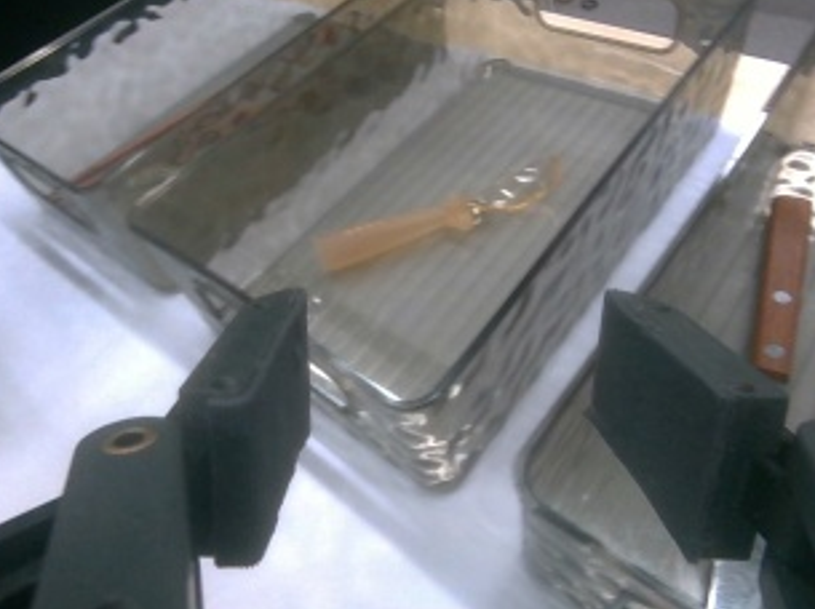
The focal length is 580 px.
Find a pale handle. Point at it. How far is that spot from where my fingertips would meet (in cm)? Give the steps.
Where the fingertips would meet: at (446, 325), depth ≈ 11.2 cm
Pale handle: at (356, 244), depth ≈ 28.6 cm
Forward = object depth − fingertip depth = 28.6 − 11.2 = 17.4 cm
Right of the fingertips ≈ -3.0 cm
Down from the fingertips ≈ -3.0 cm
Straight-line distance = √(forward² + right² + down²) = √(17.4² + (-3.0)² + (-3.0)²) = 17.9 cm
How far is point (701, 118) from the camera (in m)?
0.27
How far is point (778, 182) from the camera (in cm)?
28.3
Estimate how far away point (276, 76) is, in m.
0.30
